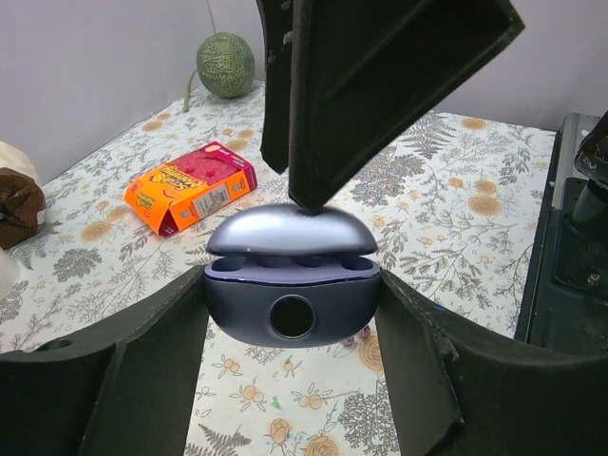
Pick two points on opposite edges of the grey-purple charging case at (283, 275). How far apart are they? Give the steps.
Actual size ~ 6.0 cm
Edges: (205, 275), (379, 275)
Size in the image = 379 - 205 = 174 px
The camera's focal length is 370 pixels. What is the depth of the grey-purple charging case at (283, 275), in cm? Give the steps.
Depth = focal length * actual size / size in the image = 370 * 6.0 / 174 = 12.8 cm
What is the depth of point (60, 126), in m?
0.64
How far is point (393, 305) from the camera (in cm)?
11.6
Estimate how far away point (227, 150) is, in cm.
56.1
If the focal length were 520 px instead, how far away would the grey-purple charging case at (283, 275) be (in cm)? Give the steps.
Depth = focal length * actual size / size in the image = 520 * 6.0 / 174 = 17.9 cm
